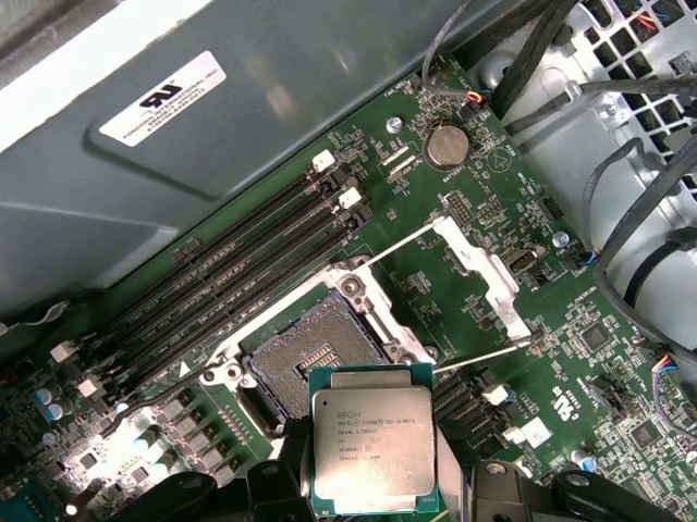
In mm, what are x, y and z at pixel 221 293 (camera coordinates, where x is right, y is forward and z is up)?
(-62, 210, -13)

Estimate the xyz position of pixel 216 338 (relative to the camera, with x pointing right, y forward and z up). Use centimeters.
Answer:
(-6.5, 21.1, -3.5)

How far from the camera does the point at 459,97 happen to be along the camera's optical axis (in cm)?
20.9

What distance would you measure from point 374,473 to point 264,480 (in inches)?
2.10

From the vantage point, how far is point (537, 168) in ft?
0.748

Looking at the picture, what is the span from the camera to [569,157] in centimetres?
22.9

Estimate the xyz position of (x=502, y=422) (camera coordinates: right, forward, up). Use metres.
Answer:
(0.075, 0.207, -0.076)

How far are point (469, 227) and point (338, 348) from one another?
0.088 meters

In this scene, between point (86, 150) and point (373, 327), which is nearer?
point (86, 150)

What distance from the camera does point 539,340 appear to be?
217 mm

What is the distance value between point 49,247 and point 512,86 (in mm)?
215

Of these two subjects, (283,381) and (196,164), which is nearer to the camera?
(196,164)

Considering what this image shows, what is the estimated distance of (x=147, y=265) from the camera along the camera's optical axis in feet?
0.688

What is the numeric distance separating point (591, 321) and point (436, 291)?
0.082 metres

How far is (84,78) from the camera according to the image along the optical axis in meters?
0.062

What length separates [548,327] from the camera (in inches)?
8.54

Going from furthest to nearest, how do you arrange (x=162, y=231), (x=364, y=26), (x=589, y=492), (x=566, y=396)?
(x=566, y=396)
(x=162, y=231)
(x=364, y=26)
(x=589, y=492)

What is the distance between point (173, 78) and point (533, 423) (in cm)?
21.9

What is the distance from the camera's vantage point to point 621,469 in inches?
8.70

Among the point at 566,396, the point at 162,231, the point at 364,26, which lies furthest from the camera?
the point at 566,396

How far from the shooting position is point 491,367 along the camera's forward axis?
0.217 m

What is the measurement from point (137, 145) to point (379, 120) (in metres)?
0.128

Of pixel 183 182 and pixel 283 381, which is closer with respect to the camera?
pixel 183 182
